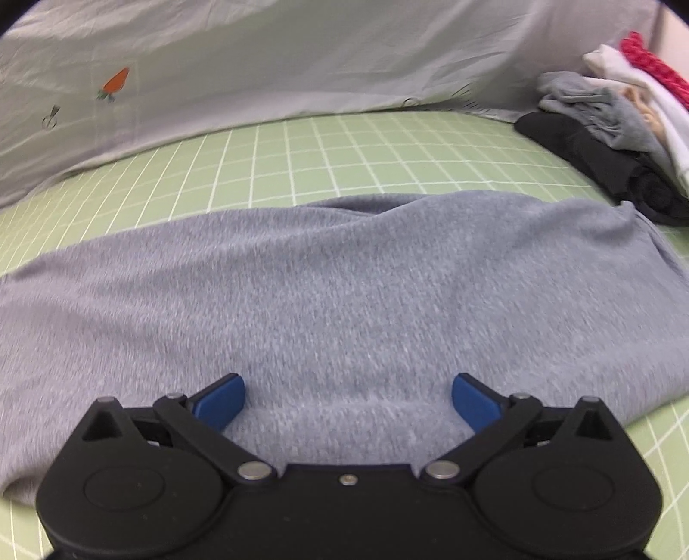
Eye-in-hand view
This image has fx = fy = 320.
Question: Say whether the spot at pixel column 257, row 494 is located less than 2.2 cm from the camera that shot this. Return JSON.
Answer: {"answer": false}

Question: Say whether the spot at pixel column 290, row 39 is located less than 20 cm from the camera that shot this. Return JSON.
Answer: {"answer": false}

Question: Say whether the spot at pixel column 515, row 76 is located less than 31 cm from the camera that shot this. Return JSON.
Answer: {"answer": false}

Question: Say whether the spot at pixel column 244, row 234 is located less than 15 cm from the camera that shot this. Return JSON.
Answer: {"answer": false}

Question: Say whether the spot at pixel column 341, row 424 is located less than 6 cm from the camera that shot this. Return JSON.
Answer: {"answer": false}

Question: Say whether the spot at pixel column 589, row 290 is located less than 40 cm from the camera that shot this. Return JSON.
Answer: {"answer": true}

